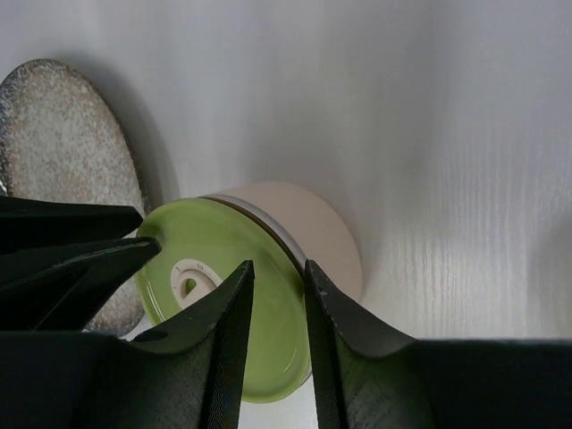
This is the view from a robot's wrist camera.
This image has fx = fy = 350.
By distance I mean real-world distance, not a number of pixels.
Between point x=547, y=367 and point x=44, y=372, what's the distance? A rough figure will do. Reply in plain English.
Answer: roughly 47 mm
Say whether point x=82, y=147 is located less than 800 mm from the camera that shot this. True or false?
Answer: True.
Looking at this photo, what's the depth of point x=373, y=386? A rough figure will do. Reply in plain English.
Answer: About 50 mm.
